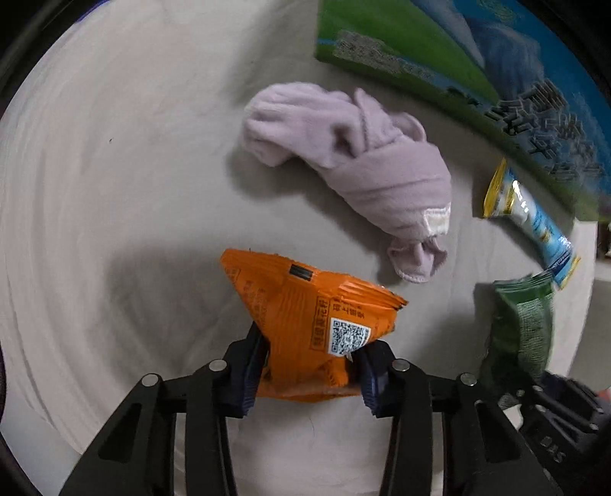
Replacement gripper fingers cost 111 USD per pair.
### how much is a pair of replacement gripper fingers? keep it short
111 USD

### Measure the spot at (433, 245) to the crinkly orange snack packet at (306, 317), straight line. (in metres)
0.083 meters

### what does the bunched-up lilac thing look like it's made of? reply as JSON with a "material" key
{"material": "fabric"}

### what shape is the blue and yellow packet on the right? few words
long and narrow

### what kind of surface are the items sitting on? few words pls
a pale, rounded surface

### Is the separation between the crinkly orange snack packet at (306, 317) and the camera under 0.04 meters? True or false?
False

